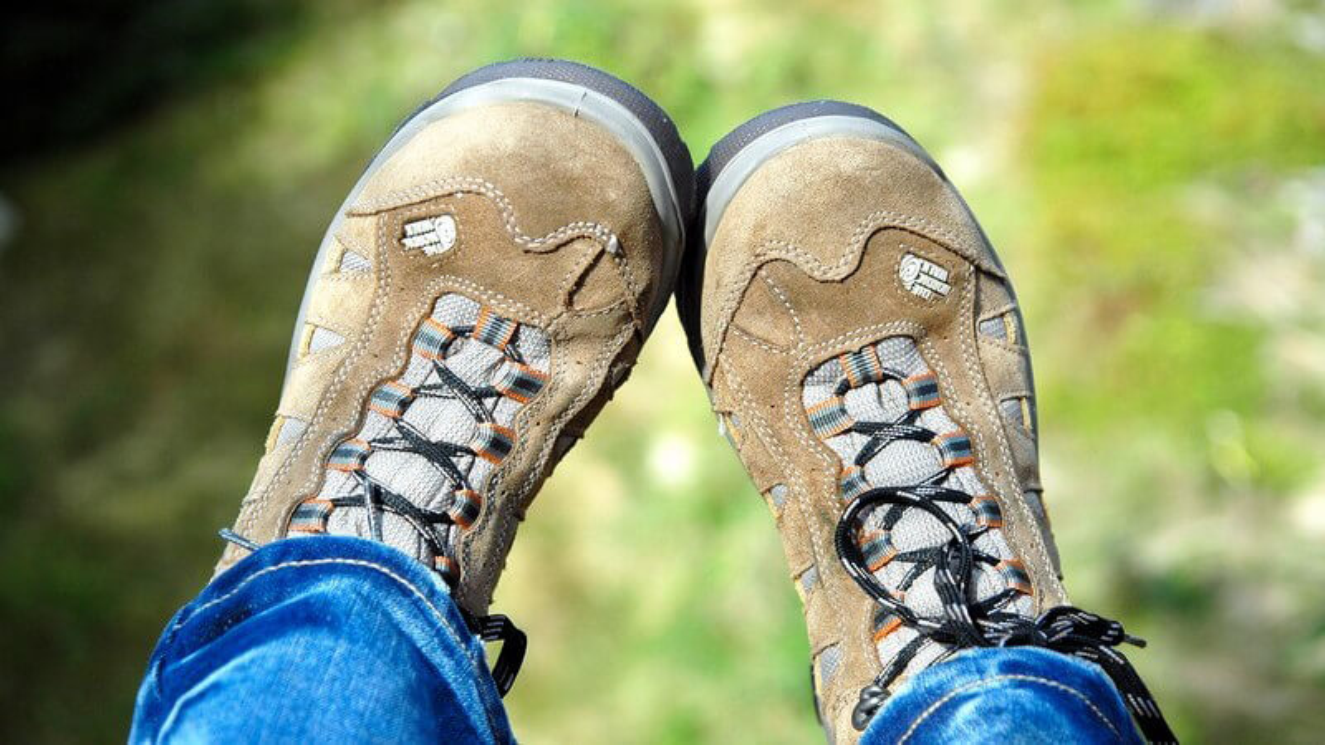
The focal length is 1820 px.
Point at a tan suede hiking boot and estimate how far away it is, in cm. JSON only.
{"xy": [472, 318], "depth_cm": 59.2}
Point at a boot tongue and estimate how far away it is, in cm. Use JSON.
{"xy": [906, 475], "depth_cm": 57.9}
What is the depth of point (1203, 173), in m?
0.74
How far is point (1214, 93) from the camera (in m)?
0.76
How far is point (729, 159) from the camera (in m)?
0.61
